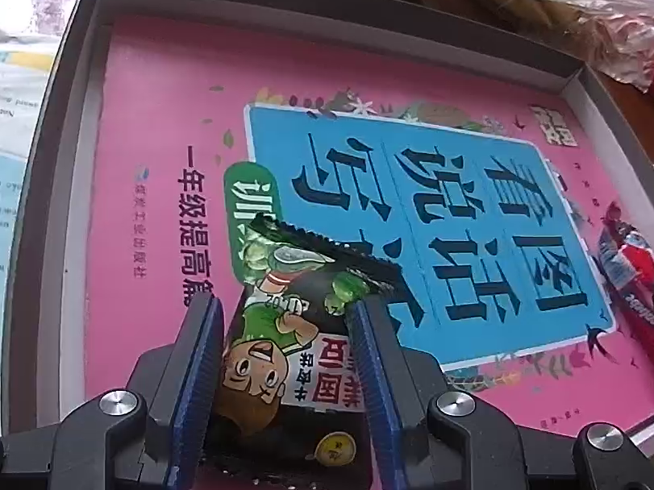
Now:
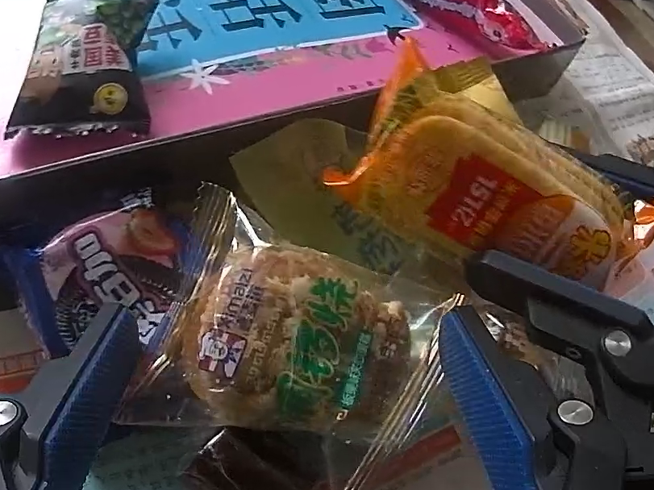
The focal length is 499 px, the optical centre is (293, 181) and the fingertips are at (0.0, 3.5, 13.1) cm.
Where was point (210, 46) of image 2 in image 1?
[432, 342]
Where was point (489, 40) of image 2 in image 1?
out of view
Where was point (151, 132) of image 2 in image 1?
out of view
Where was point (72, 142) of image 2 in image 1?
out of view
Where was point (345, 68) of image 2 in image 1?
[551, 392]
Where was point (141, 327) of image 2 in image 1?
out of view
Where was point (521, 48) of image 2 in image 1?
out of view
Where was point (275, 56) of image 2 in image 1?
[494, 371]
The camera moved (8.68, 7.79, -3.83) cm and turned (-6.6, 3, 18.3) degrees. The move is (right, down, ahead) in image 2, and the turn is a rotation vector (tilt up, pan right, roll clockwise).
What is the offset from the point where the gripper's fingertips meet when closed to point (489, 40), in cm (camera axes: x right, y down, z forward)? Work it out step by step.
Match in image 1: out of view, so can't triangulate
Depth by eye ≈ 22.7 cm
Right of the camera ≈ 9.8 cm
Down from the camera ≈ -7.0 cm
From the fingertips = (right, down, depth) - fingertips = (9.8, -7.0, 22.7) - (0.0, 3.5, 13.1) = (9.8, -10.5, 9.6) cm
Between the fingers? no
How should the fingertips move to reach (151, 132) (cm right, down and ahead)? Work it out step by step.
Match in image 1: out of view, so can't triangulate
Depth by eye ≈ 17.5 cm
Right of the camera = (x - centre x) · depth / focal length = (151 - 293) · 17.5 / 499 = -5.0 cm
Down from the camera = (y - centre y) · depth / focal length = (132 - 181) · 17.5 / 499 = -1.7 cm
From the fingertips = (right, down, depth) - fingertips = (-5.0, -1.7, 17.5) - (0.0, 3.5, 13.1) = (-5.0, -5.2, 4.4) cm
Between the fingers? no
